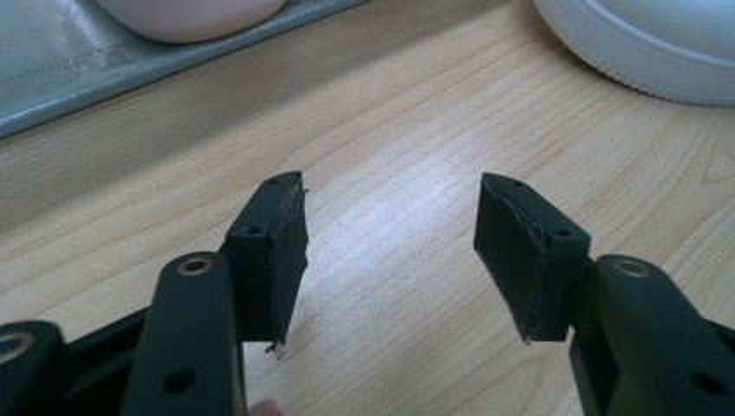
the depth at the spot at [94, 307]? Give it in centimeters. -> The depth is 13.0 cm.
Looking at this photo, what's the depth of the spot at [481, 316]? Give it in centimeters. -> 14.5 cm.
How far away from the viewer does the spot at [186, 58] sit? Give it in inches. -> Roughly 7.1 in.
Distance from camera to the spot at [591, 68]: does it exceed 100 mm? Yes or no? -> Yes
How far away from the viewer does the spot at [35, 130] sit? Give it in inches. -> The spot at [35, 130] sits about 6.3 in away.
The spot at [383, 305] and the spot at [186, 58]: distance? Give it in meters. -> About 0.149 m.
